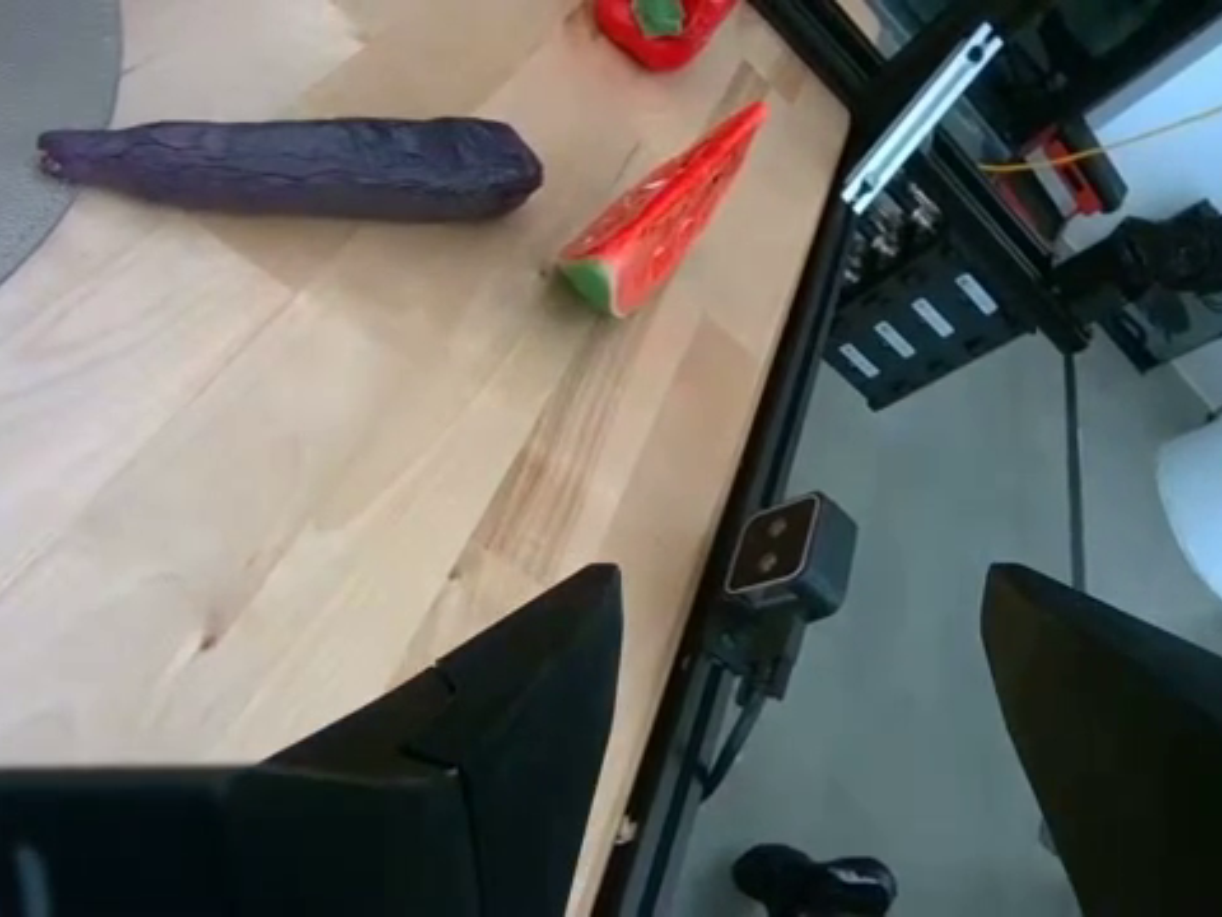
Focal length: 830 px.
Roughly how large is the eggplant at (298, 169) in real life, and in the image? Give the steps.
Real size ≈ 16.4 cm
Edges: (44, 169), (540, 169)
Apparent size = 540 - 44 = 496 px
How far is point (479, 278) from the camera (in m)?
0.341
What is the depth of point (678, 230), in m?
0.377
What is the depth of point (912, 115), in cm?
58.4
